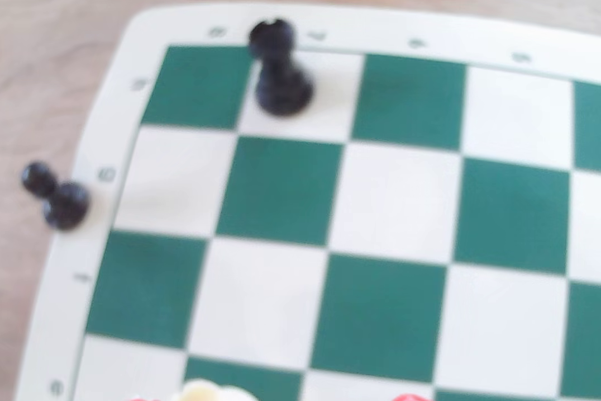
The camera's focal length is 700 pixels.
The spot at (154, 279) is 0.0 centimeters above the table.
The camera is 19.6 centimeters above the table.
